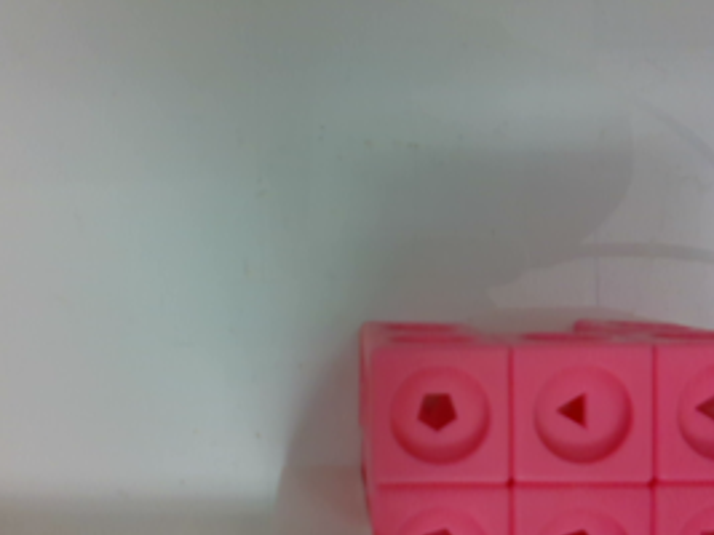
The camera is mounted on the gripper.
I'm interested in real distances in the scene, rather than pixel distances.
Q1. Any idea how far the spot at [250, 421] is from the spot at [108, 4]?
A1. 3 inches

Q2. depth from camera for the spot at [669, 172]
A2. 6 inches

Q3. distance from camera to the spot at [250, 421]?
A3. 6 inches

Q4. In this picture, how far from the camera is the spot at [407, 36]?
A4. 6 inches

